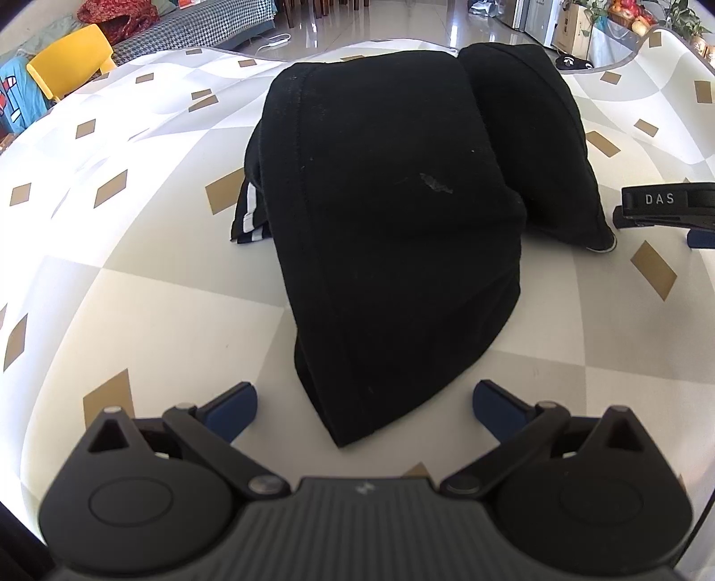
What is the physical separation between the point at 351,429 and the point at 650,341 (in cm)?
20.1

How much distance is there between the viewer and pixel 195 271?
0.654 feet

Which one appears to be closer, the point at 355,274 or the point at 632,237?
the point at 355,274

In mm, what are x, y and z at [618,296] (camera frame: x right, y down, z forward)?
(174, -8, 180)

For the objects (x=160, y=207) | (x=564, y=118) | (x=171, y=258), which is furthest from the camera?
(x=160, y=207)

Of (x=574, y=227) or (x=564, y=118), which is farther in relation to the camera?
(x=574, y=227)

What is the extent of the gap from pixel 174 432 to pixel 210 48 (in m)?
0.964

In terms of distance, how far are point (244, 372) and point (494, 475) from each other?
5.36 inches

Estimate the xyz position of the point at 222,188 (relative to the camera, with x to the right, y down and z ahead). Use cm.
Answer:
(-11.6, -9.7, 24.2)

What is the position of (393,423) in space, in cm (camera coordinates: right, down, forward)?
(1.3, 5.4, 14.8)

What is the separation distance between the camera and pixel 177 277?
7.78 inches

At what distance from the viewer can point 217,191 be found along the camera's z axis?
240mm

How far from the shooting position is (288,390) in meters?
0.158

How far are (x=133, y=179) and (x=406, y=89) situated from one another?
11.78 inches

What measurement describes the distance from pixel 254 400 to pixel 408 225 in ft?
0.324

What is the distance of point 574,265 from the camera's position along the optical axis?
0.634 feet

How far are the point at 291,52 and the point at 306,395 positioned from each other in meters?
1.735

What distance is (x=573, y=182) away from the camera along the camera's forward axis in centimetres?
14.0

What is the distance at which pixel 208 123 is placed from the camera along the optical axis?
31.2 cm

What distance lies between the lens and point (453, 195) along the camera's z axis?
0.403ft

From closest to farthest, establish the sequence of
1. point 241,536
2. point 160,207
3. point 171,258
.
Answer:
1. point 241,536
2. point 171,258
3. point 160,207

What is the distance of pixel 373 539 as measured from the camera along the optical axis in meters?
0.046

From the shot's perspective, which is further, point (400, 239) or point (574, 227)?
point (574, 227)
